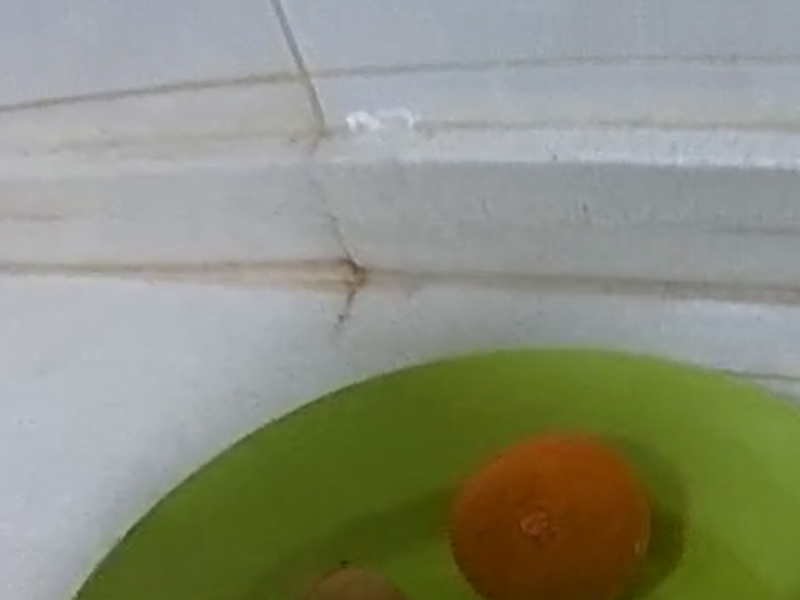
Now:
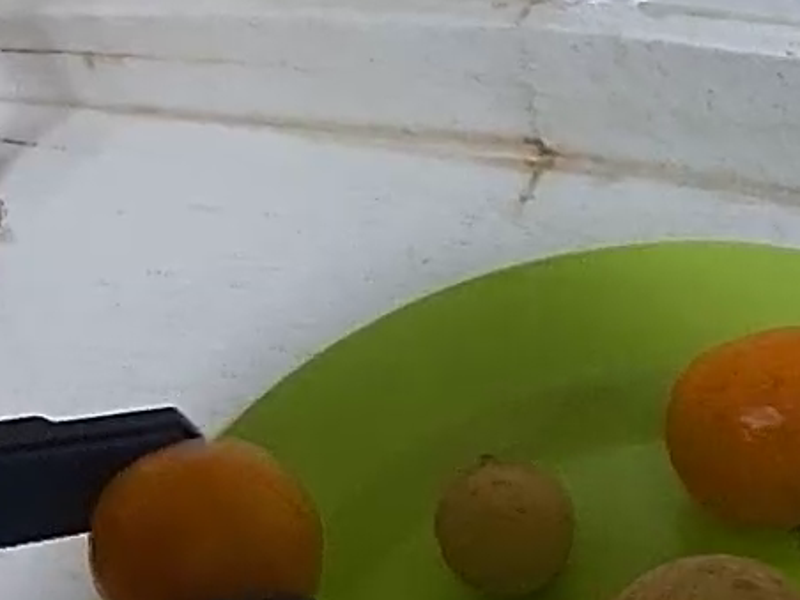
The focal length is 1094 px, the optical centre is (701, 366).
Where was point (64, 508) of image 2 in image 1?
moved
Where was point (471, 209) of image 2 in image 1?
[295, 336]
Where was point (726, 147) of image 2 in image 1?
[514, 247]
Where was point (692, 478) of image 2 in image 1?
[478, 583]
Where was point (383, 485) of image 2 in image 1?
out of view
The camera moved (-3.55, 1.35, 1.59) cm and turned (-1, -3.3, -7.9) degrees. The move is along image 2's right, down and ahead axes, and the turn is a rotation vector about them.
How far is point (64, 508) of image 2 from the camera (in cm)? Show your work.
Same point in image 1: it moved, so can't triangulate
Depth ≈ 14.2 cm
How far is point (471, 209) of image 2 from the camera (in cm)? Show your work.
Same point in image 1: (295, 336)
Lens distortion: too large to triangulate
Depth ≈ 29.2 cm
